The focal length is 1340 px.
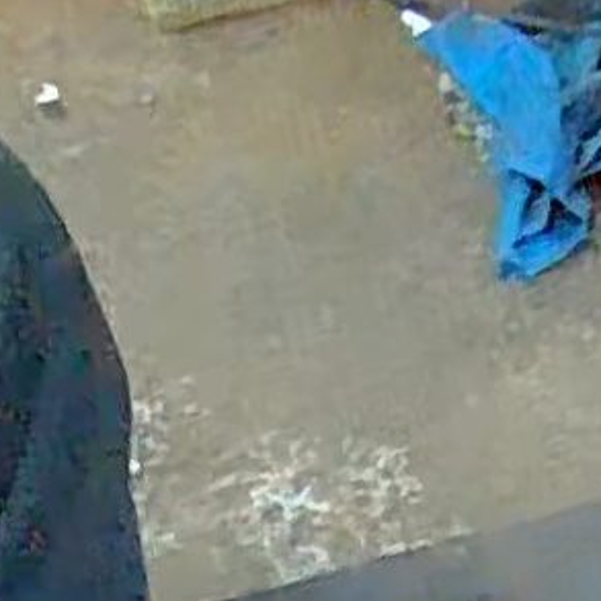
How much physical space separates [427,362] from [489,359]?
0.049 meters

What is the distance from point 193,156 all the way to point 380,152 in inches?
7.26

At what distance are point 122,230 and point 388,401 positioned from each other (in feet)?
1.445

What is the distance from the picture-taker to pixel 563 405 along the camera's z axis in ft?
3.376

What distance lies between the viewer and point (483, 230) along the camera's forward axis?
116.1 cm

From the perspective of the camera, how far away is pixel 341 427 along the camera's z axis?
3.368ft

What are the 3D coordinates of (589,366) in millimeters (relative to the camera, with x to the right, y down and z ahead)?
(232, 53, 1064)

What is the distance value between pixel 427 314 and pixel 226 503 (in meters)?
0.246

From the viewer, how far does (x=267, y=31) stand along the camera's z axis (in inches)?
54.95

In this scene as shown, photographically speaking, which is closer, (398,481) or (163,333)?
(398,481)

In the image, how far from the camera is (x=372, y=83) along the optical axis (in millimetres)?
1381

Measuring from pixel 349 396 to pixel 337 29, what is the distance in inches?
19.99

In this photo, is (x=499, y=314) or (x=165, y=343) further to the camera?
(x=165, y=343)

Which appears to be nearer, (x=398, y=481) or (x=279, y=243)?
(x=398, y=481)

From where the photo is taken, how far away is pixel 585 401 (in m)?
1.038

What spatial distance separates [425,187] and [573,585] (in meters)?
0.879

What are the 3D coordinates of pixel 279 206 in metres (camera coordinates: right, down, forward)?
(-0.020, -0.095, 1.369)

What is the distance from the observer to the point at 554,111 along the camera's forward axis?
1251 mm

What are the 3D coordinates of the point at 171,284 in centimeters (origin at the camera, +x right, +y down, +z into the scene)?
(-12.9, -1.7, 138.2)

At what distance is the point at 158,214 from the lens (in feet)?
4.469

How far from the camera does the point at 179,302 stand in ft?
4.524
